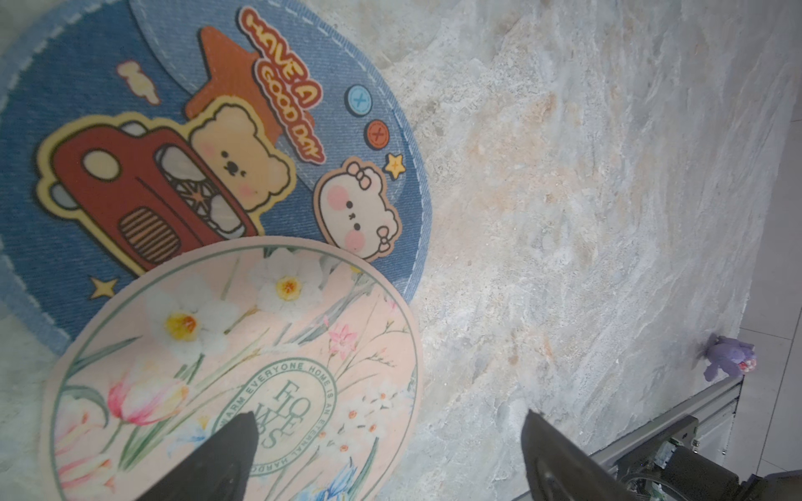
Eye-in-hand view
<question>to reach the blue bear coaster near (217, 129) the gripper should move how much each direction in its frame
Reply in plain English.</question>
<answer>About 74 millimeters to the left, 80 millimeters up and 66 millimeters forward.</answer>
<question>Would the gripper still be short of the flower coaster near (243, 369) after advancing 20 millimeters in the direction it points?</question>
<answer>yes</answer>
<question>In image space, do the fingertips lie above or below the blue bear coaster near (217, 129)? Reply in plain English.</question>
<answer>In the photo, the fingertips are below the blue bear coaster near (217, 129).</answer>
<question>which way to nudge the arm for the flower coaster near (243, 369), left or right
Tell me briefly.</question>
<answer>Left, as far as I can tell.</answer>
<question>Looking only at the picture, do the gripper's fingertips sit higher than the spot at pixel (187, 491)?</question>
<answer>Yes.</answer>
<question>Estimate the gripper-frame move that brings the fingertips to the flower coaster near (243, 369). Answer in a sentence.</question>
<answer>The hand-frame displacement from the fingertips to the flower coaster near (243, 369) is 74 millimeters to the left, 20 millimeters down and 37 millimeters forward.</answer>
